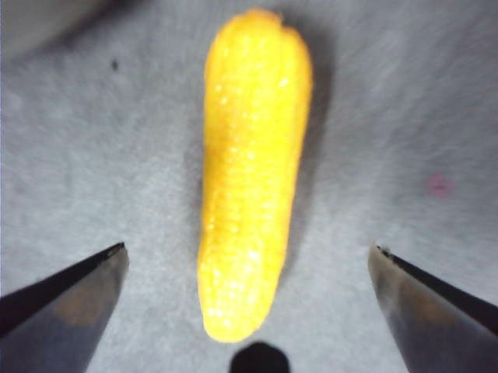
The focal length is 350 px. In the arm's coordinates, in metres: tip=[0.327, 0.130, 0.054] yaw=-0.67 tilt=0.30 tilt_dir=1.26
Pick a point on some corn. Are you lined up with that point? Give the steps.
Corn: at (250, 175)
Going straight down, the gripper lands at: (256, 247)
Error right in the image ~ -0.003 m
Error up in the image ~ 0.030 m
Image right, in the arm's axes = (cos(yaw), sin(yaw)) = (cos(-0.67), sin(-0.67)) = (0.784, -0.621)
Image up, in the arm's axes = (-sin(yaw), cos(yaw)) = (0.621, 0.784)
Move = error right * image right + error up * image up = -0.003 * (0.784, -0.621) + 0.030 * (0.621, 0.784) = (0.016, 0.025) m
New position = tip + move = (0.327, 0.130) + (0.016, 0.025) = (0.343, 0.155) m
Length of the move = sqrt(0.016**2 + 0.025**2) = 0.030 m
Lined up (within 0.02 m)? 0.030 >= 0.02, so no
